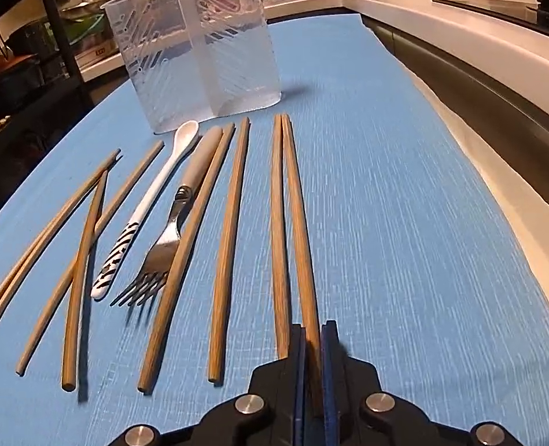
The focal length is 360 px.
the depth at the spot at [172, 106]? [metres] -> 0.342
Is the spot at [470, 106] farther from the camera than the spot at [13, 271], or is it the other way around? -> spot at [470, 106]
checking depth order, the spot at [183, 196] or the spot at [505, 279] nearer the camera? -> spot at [505, 279]
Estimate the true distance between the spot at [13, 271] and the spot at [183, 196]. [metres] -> 0.164
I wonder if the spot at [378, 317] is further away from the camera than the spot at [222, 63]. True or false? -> false
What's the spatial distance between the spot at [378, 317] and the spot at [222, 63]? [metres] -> 0.280
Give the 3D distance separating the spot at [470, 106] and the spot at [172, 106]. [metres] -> 0.298
